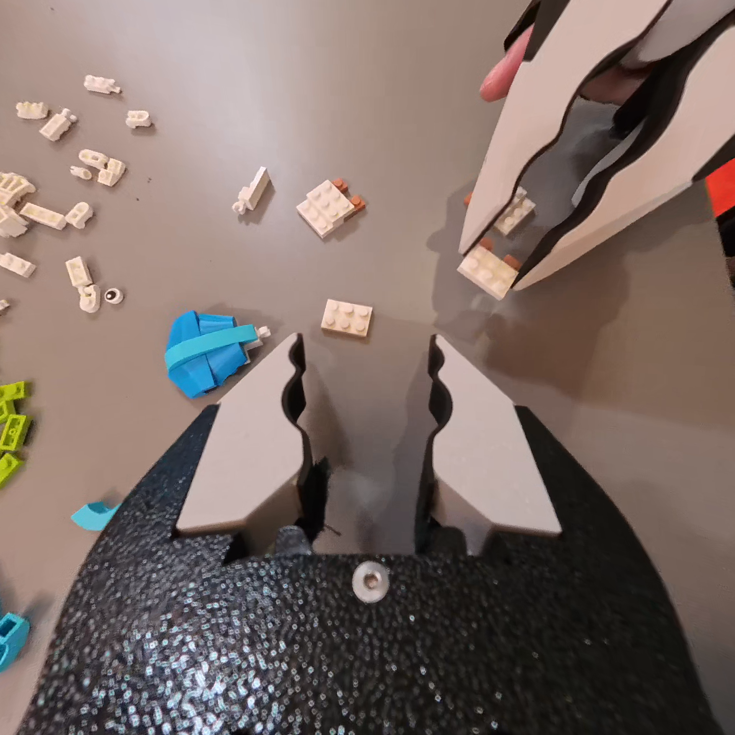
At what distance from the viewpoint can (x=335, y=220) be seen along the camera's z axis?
6.73 inches

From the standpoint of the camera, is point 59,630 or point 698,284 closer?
point 59,630

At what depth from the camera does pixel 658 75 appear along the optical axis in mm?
127

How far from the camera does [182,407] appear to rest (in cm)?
15.4

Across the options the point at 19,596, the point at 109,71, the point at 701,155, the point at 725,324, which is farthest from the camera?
the point at 109,71

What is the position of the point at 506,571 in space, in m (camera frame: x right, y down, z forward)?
(0.023, 0.034, 0.051)

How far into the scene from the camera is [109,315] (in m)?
0.165

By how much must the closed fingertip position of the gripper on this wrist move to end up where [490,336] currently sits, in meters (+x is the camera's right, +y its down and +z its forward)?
(0.064, -0.001, 0.009)

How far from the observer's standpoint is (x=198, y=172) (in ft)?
0.610

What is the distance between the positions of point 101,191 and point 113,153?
28 millimetres

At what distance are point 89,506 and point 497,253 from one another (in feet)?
0.770

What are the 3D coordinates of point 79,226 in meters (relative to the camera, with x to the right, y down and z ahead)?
(-0.163, -0.080, 0.175)

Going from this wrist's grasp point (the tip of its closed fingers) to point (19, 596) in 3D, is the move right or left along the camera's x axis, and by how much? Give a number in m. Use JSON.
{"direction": "left", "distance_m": 0.152}

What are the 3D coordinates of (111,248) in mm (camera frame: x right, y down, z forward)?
(-145, -67, 174)

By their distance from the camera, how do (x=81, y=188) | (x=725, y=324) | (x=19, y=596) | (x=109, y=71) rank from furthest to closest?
(x=109, y=71)
(x=81, y=188)
(x=725, y=324)
(x=19, y=596)

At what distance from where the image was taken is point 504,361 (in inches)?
6.22

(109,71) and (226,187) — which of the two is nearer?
(226,187)

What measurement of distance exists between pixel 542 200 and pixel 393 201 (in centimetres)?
8.7

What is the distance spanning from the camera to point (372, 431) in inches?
5.92

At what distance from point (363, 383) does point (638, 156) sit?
5.40 inches

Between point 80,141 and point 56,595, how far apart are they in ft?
0.822

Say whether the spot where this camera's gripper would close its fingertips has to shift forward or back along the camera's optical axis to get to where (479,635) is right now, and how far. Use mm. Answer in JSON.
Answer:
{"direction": "back", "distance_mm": 108}

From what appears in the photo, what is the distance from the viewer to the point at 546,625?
1.78 inches

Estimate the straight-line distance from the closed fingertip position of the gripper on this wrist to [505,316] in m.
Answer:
0.075

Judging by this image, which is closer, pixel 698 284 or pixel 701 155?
pixel 701 155

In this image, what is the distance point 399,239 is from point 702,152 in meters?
0.119

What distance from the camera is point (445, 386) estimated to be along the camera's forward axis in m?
0.099
